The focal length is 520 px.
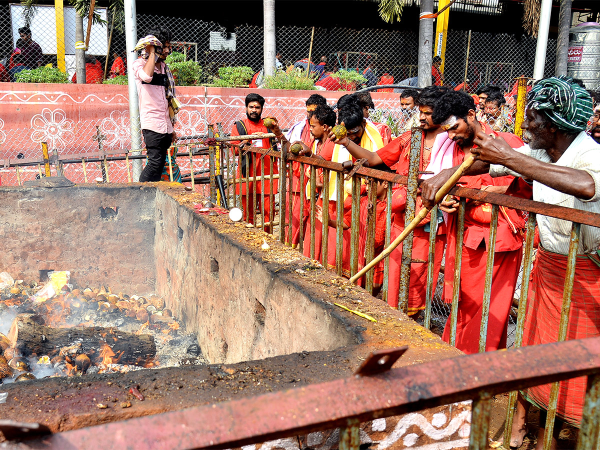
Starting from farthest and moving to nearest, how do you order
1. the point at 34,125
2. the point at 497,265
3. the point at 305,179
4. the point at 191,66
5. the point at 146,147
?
1. the point at 191,66
2. the point at 34,125
3. the point at 146,147
4. the point at 305,179
5. the point at 497,265

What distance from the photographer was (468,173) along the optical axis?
2.78m

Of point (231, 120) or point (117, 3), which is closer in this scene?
point (231, 120)

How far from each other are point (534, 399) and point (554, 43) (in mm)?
15338

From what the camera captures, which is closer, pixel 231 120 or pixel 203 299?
pixel 203 299

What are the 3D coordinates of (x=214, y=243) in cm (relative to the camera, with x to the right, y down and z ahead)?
(-68, 14, 409)

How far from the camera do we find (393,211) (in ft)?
12.9

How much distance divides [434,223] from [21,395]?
1.94 m

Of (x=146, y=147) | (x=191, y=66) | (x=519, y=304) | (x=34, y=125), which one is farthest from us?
(x=191, y=66)

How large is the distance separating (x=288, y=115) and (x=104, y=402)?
8163 millimetres

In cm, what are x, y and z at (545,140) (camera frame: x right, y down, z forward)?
(115, -40, 241)

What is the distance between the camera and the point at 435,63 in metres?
12.5

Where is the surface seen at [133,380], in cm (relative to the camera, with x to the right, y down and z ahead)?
(-59, 55, 181)

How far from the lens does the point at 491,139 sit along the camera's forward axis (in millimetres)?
2107

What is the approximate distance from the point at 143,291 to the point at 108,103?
3979 mm

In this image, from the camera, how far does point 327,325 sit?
2398mm

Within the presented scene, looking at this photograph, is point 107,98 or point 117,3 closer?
point 107,98

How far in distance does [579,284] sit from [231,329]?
2332 mm

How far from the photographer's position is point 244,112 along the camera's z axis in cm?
920

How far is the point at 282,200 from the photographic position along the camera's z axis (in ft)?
13.4

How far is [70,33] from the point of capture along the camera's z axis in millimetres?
12688

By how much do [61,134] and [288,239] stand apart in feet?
19.7

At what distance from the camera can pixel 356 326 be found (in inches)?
87.6
